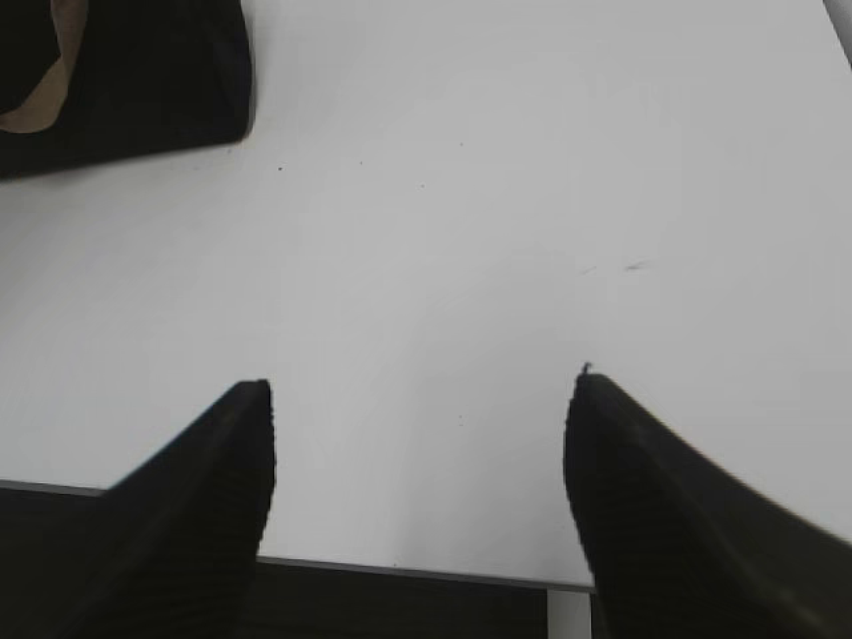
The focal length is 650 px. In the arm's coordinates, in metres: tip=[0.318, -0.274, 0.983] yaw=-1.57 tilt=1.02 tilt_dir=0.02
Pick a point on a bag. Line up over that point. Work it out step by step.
Bag: pixel (148, 80)
Spot straight below the gripper: (431, 606)
Gap right in the image ≈ -0.164 m
Gap up in the image ≈ 0.287 m
Image right, in the arm's axes = (cos(yaw), sin(yaw)) = (cos(-1.57), sin(-1.57)) = (0.001, -1.000)
Image up, in the arm's axes = (-sin(yaw), cos(yaw)) = (1.000, 0.001)
Move = gap right * image right + gap up * image up = -0.164 * (0.001, -1.000) + 0.287 * (1.000, 0.001) = (0.287, 0.164) m
Target = tip + move = (0.318, -0.274) + (0.287, 0.164) = (0.605, -0.110) m
Length of the move = sqrt(0.287^2 + 0.164^2) = 0.331 m
Lined up before the move (within 0.02 m)? 0.331 >= 0.02, so no
